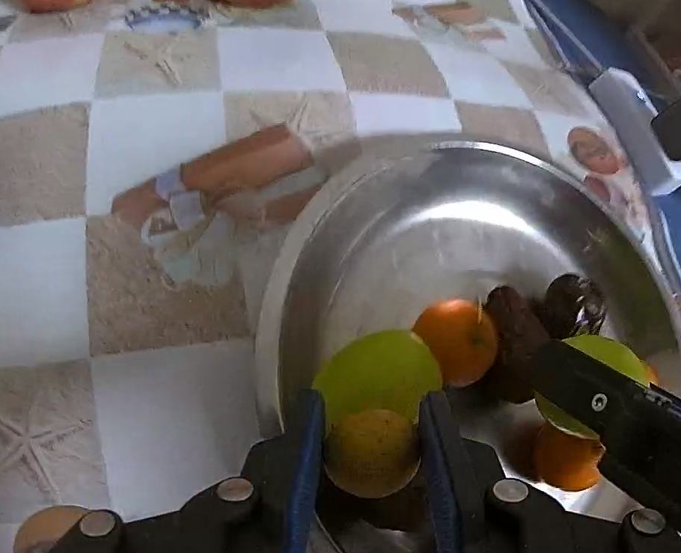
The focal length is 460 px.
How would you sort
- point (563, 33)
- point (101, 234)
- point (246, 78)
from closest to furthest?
point (101, 234) < point (246, 78) < point (563, 33)

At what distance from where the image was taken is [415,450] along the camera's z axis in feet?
0.361

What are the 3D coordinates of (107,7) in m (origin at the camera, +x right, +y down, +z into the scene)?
(-0.147, -0.167, 0.223)

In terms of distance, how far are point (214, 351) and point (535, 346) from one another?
131 mm

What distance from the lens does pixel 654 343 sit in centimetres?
21.7

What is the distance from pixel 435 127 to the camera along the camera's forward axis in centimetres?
23.9

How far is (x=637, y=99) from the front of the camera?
313 millimetres

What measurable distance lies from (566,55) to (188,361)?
0.402m

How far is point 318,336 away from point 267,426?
50 mm

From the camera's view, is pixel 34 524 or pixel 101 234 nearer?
pixel 34 524

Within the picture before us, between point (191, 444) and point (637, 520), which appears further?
point (191, 444)

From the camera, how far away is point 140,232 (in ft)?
0.592

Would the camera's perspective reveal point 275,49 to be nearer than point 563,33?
Yes

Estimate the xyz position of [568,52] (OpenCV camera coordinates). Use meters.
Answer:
(0.211, -0.212, 0.356)

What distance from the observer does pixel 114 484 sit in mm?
142

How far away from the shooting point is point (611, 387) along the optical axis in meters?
0.102

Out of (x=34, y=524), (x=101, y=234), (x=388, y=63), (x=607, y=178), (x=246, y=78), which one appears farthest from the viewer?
(x=607, y=178)

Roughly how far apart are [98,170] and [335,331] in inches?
5.01

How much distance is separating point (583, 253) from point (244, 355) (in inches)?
7.56

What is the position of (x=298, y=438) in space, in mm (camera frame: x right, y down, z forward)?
(-9, 35, 95)

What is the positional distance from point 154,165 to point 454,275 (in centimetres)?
14.9

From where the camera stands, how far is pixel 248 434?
16.4 cm

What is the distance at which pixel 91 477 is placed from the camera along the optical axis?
0.140m
